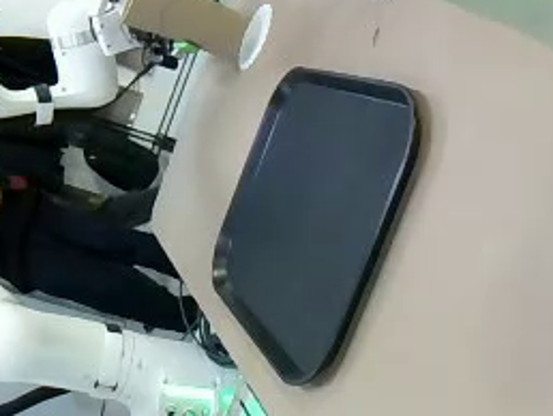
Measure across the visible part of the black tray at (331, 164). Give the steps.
True span: about 26.3 cm
Opposite edges: (260, 348), (363, 80)
Apparent span = sqrt((363 - 260)^2 + (348 - 80)^2) = 287 px
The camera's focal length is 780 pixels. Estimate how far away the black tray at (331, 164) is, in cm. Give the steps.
Depth = focal length * true span / apparent span = 780 * 26.3 / 287 = 71.5 cm
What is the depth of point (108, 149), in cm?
417.0
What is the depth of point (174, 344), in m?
1.171
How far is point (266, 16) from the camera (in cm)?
100.9
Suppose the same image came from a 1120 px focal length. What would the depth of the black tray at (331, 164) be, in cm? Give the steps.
Depth = focal length * true span / apparent span = 1120 * 26.3 / 287 = 102.6 cm
